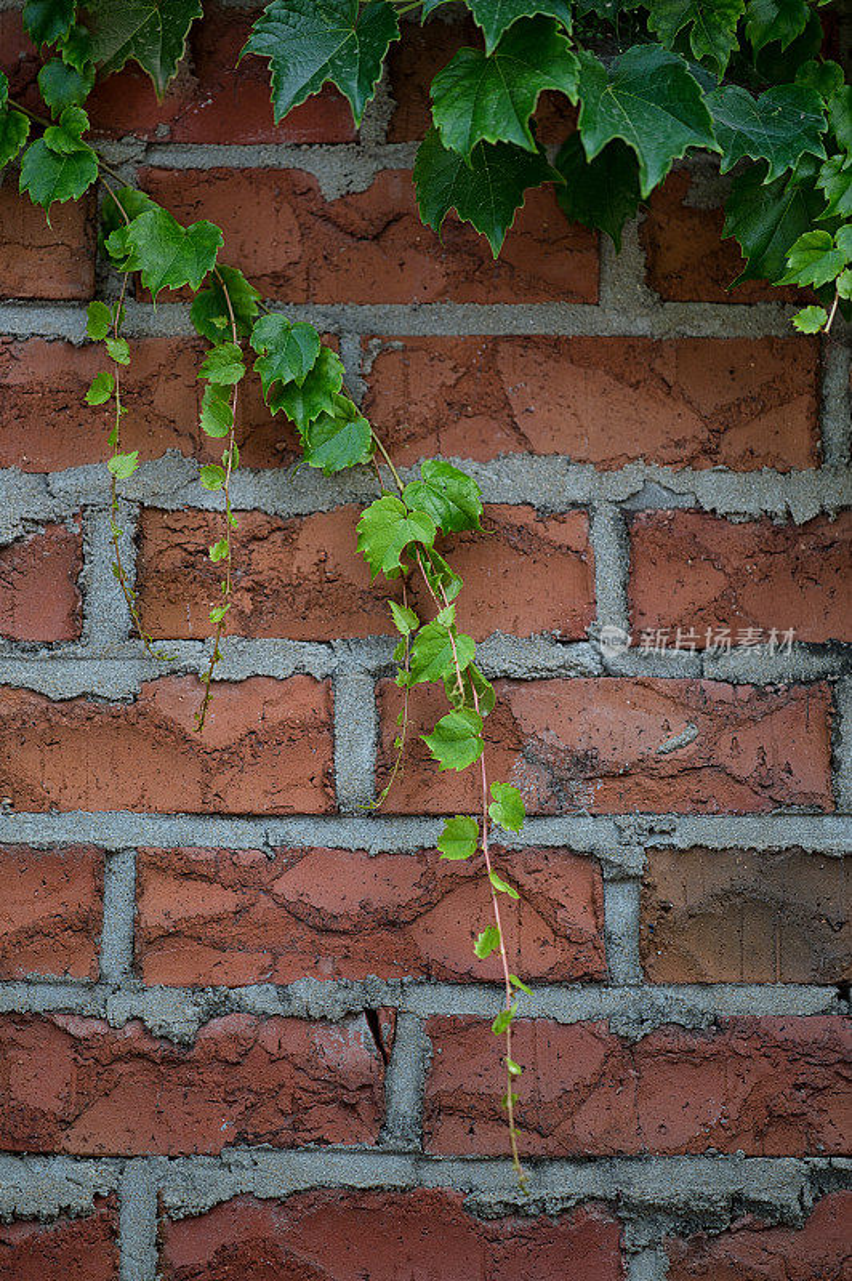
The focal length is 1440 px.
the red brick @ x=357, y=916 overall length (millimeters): 216
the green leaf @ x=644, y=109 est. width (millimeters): 68
